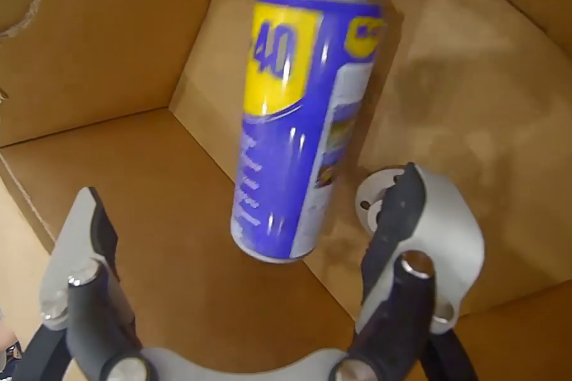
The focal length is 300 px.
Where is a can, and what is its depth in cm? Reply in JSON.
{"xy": [304, 103], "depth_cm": 13.8}
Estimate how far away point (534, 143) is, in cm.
14.2
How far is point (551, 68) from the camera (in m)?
0.129
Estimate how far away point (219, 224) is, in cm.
24.8
